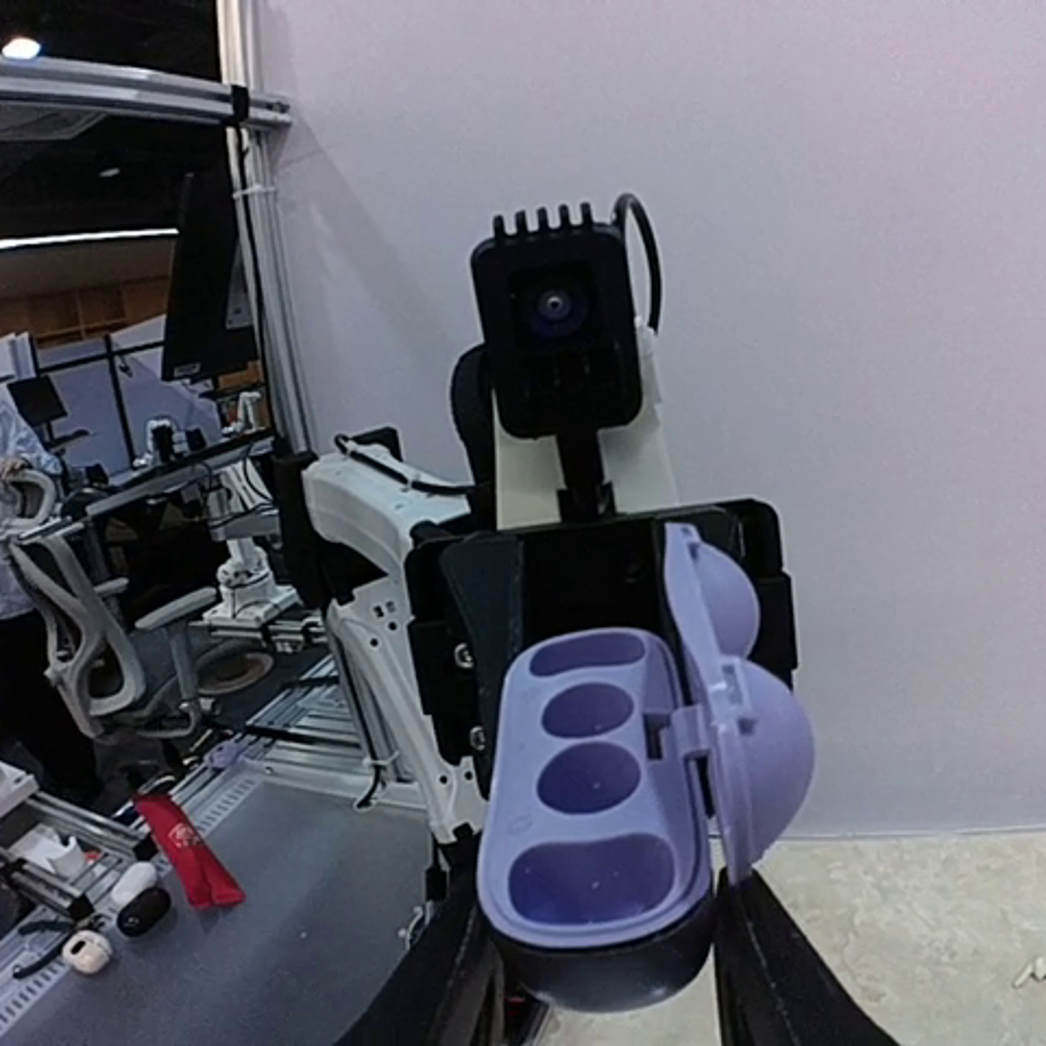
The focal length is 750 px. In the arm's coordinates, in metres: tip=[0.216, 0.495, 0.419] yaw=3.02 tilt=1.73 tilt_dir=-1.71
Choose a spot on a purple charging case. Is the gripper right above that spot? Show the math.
Purple charging case: pixel (598, 894)
Going straight down, the gripper lands at: (606, 904)
Gap right in the image ≈ 0.002 m
Gap up in the image ≈ -0.013 m
Image right, in the arm's axes = (cos(yaw), sin(yaw)) = (cos(3.02), sin(3.02)) = (-0.993, 0.121)
Image up, in the arm's axes = (-sin(yaw), cos(yaw)) = (-0.121, -0.993)
Move = gap right × image right + gap up × image up = 0.002 × (-0.993, 0.121) + (-0.013) × (-0.121, -0.993) = (0.000, 0.013) m
New position = tip + move = (0.216, 0.495) + (0.000, 0.013) = (0.216, 0.508) m
Distance to move = √(0.000² + 0.013²) = 0.013 m
Lined up (within 0.02 m)? 0.013 < 0.02, so yes
